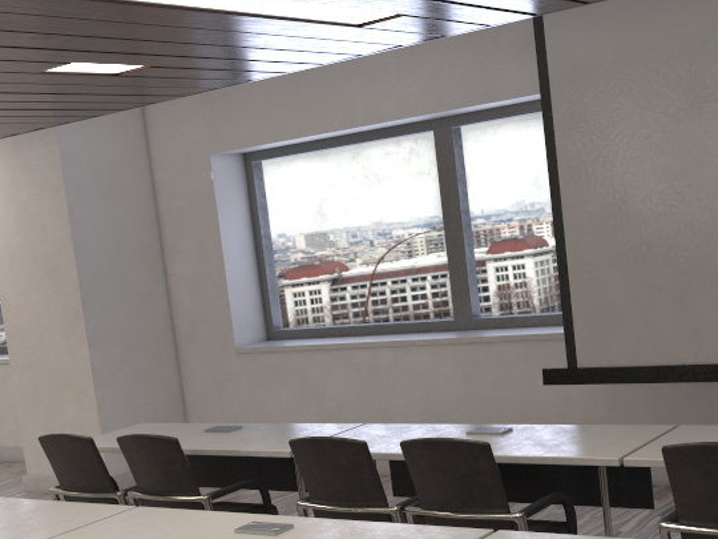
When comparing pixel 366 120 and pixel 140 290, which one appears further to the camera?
pixel 140 290

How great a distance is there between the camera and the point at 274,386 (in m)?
8.51

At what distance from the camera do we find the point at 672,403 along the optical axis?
679cm

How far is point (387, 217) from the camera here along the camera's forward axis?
8.30 m

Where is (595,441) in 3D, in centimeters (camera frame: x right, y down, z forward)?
(91, 66, 455)

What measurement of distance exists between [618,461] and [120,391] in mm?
5093

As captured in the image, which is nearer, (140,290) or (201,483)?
(201,483)

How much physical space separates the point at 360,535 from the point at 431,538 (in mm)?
241

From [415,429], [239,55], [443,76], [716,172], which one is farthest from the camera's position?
[443,76]

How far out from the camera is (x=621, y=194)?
618 centimetres

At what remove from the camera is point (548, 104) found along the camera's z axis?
251 inches

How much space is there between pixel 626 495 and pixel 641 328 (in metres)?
1.56

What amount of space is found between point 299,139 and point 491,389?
2.20 metres

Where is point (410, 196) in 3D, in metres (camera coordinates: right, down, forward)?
(0.35, -0.50, 8.18)

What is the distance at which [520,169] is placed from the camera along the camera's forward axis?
7678mm

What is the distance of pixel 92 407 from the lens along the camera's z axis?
8.37 m

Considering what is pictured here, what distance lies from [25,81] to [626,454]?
9.25 ft

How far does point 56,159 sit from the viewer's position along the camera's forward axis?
829cm

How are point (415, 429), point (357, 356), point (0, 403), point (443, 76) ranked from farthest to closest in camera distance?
point (0, 403)
point (357, 356)
point (443, 76)
point (415, 429)

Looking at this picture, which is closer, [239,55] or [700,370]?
[239,55]

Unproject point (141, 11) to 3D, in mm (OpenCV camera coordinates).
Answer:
(-685, -808, 3772)

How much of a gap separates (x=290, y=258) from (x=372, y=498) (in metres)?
4.51

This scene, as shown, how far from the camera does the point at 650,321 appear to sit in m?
6.15
